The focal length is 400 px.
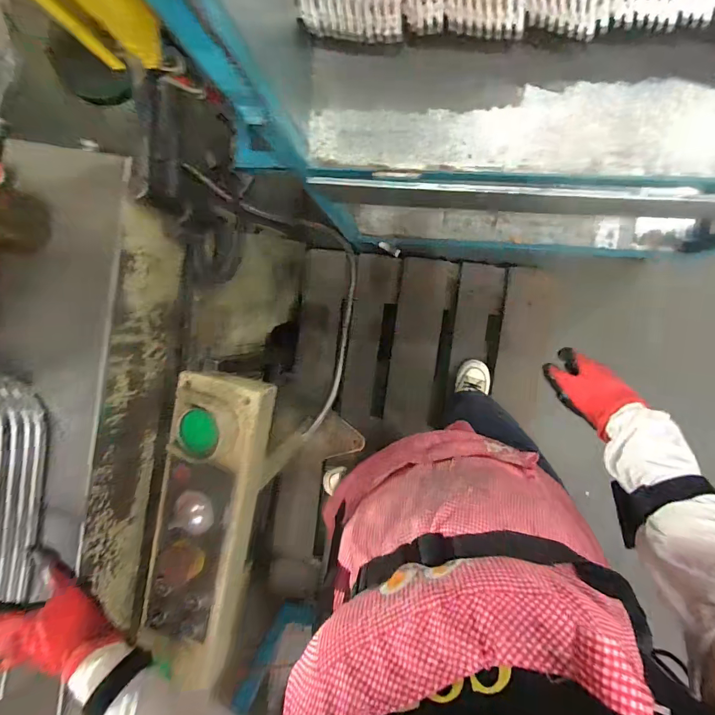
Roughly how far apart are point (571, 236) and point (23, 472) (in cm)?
136.9

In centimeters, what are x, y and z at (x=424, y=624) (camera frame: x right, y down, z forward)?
(3.8, 15.1, 22.9)

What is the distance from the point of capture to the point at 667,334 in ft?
4.22

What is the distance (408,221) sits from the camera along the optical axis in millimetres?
1272

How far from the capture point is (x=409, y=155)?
680 millimetres

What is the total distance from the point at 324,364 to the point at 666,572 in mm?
1123

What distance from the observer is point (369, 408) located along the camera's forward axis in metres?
1.38

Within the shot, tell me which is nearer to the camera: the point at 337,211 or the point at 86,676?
the point at 86,676

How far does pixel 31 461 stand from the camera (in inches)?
19.93

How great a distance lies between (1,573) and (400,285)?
1.15 meters

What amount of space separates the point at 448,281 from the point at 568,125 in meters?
0.68

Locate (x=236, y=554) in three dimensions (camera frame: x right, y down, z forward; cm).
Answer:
(-20.0, 32.5, 66.9)

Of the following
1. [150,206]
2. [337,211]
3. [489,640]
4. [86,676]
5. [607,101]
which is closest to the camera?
[489,640]

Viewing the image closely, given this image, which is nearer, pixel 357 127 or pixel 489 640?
pixel 489 640

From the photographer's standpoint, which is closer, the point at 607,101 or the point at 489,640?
the point at 489,640

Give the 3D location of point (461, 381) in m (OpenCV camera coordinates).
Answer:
(0.326, 0.075, 1.267)

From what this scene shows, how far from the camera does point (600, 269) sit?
1254 millimetres

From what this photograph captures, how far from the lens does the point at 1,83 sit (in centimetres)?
163.1

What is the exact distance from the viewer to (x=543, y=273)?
127.0cm

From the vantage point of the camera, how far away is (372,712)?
20.4 centimetres

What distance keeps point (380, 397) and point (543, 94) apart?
0.94 meters

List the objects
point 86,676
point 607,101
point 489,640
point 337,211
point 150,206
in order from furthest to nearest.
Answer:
1. point 337,211
2. point 607,101
3. point 150,206
4. point 86,676
5. point 489,640

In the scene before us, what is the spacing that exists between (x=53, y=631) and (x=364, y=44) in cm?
86.3
